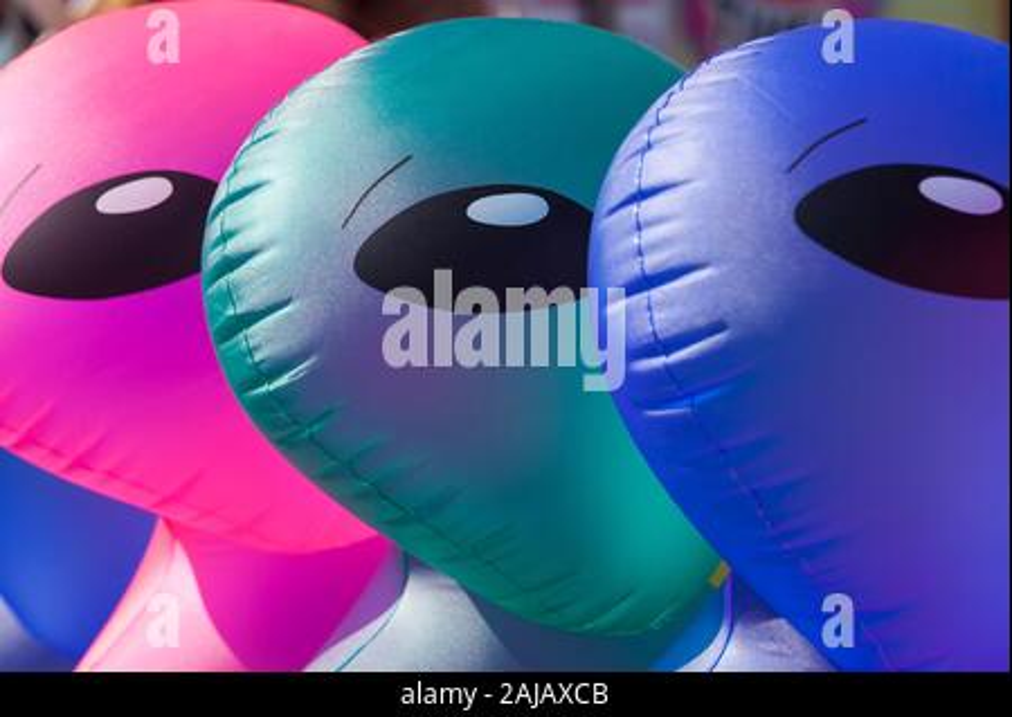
1. I'd like the distance from the camera to the inflatable toy at pixel (421, 223).
1: 1149 mm 2: 786 mm
1: 1149 mm
